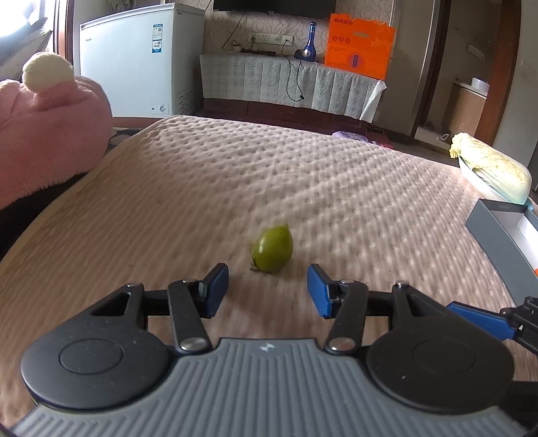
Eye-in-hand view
Q1. For my lab report, what is the width of the small green fruit at pixel [271, 248]? Reply in plain English.
A1. About 0.1 feet, judging by the image.

Q2. What's the depth of the white freezer at pixel [135, 64] in this frame? Reply in plain English.
A2. Its depth is about 4.1 feet.

Q3. What's the as-the-crow-flies distance from the covered sideboard at pixel [290, 83] to the white freezer at pixel [135, 64]? Reply in plain English.
A3. Roughly 3.4 feet in a straight line.

Q4. Which sits in front relative to the camera, the small green fruit at pixel [271, 248] or the covered sideboard at pixel [290, 83]? Reply in plain English.
A4. Going with the small green fruit.

